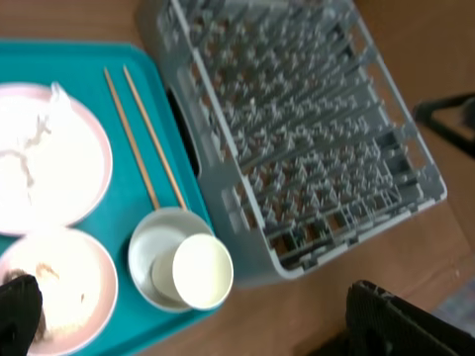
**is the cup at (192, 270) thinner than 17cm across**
yep

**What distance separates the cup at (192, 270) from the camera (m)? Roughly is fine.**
0.35m

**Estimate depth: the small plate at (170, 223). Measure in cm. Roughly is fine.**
42cm

